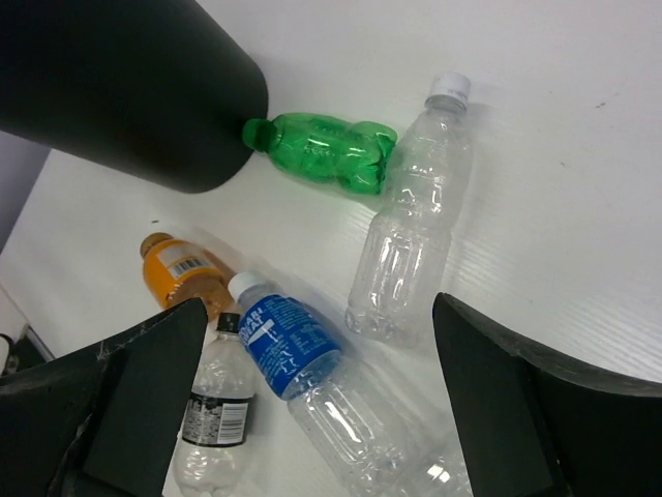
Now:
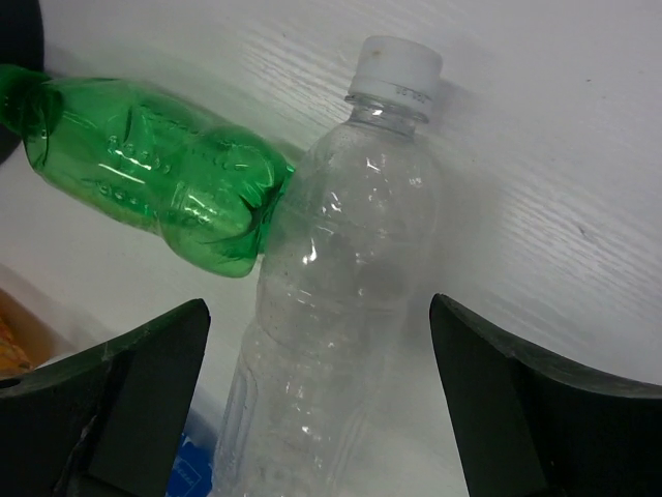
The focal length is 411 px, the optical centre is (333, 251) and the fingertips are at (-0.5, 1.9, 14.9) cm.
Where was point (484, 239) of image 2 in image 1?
[503, 177]
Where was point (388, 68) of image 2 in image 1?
[444, 86]
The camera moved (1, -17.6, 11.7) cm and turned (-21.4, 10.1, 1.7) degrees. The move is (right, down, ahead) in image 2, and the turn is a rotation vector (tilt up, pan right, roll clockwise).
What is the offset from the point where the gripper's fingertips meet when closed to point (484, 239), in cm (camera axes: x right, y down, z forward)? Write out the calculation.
In image 1: (503, 177)
Lens distortion: small
Corrected for the turn = (503, 177) rotated by (21.4, -10.1, -1.7) degrees = (436, 3)
Shift in y = 3 - 239 = -236 px
Pixels from centre = 3 - 251 = -248 px
Depth = (focal length × move down - pixels from centre × move ahead) / shift = (411 × (-17.6) - (-248) × 11.7) / (-236) = (-7233.6 - (-2901.6)) / (-236) = -4332 / (-236) = 18.4 cm
Right of the camera = (x - centre x) × depth / focal length = (484 - 333) × 18.4 / 411 = 6.8 cm
Down from the camera = (y - centre y) × depth / focal length = (239 - 251) × 18.4 / 411 = -0.5 cm
From the fingertips = (right, down, depth) - fingertips = (6.8, -0.5, 18.4) - (-0.5, 1.9, 14.9) = (7.3, -2.4, 3.5) cm
Between the fingers? no
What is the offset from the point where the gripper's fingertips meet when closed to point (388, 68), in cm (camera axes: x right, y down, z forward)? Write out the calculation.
In image 1: (444, 86)
Lens distortion: small
Corrected for the turn = (444, 86) rotated by (21.4, -10.1, -1.7) degrees = (379, -128)
Shift in y = -128 - 68 = -196 px
Pixels from centre = -128 - 251 = -379 px
Depth = (focal length × move down - pixels from centre × move ahead) / shift = (411 × (-17.6) - (-379) × 11.7) / (-196) = (-7233.6 - (-4434.3)) / (-196) = -2799.3 / (-196) = 14.3 cm
Right of the camera = (x - centre x) × depth / focal length = (388 - 333) × 14.3 / 411 = 1.9 cm
Down from the camera = (y - centre y) × depth / focal length = (68 - 251) × 14.3 / 411 = -6.4 cm
From the fingertips = (right, down, depth) - fingertips = (1.9, -6.4, 14.3) - (-0.5, 1.9, 14.9) = (2.4, -8.3, -0.6) cm
Between the fingers? no
